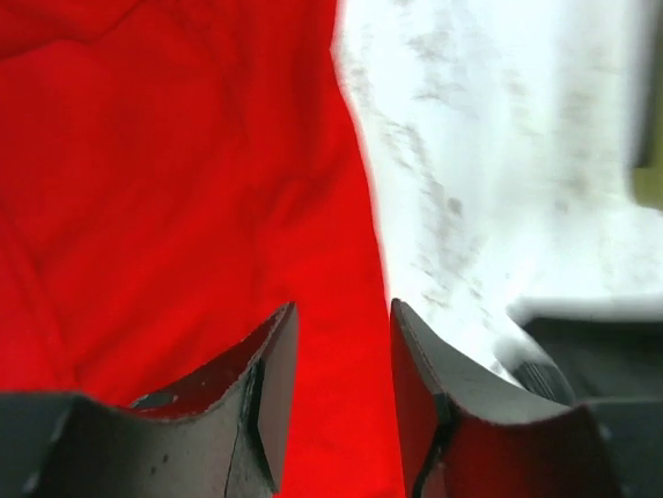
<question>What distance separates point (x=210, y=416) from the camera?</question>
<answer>Around 61 millimeters</answer>
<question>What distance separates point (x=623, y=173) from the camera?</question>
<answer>Around 429 millimeters</answer>
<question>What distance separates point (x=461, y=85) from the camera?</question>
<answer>Around 300 millimeters</answer>
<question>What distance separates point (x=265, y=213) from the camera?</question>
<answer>Around 248 millimeters</answer>
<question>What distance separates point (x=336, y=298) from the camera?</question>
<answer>Around 287 millimeters</answer>
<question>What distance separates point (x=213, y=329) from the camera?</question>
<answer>Around 247 millimeters</answer>
